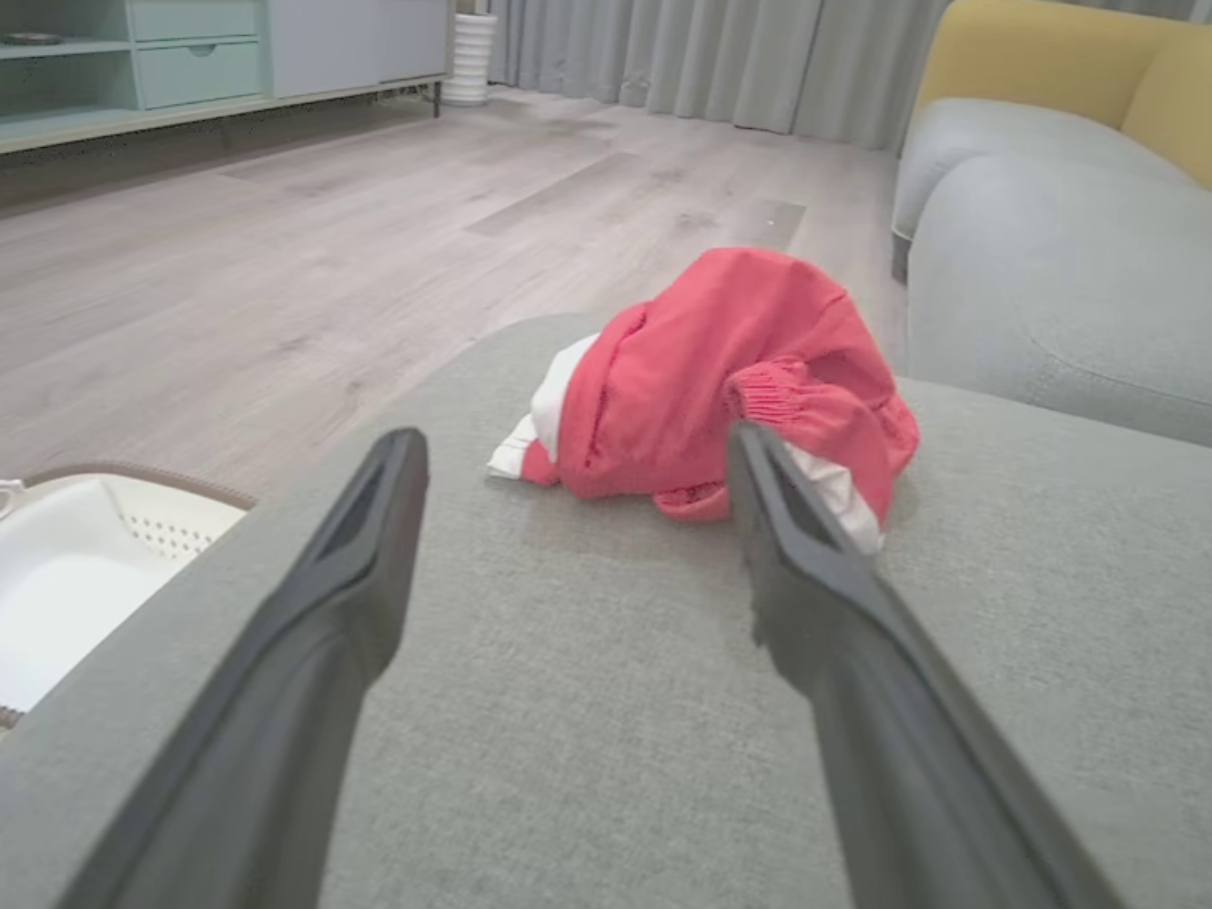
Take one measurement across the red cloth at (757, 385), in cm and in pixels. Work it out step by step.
Real size: about 13.2 cm
Edges: (570, 385), (894, 385)
Apparent size = 894 - 570 = 324 px
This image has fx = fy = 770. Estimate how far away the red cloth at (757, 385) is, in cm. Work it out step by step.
Depth = focal length * real size / apparent size = 770 * 13.2 / 324 = 31.4 cm
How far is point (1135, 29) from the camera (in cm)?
237.0
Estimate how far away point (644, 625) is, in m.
0.280
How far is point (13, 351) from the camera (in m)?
1.141
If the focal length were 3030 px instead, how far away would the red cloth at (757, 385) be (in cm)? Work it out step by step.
Depth = focal length * real size / apparent size = 3030 * 13.2 / 324 = 123.4 cm
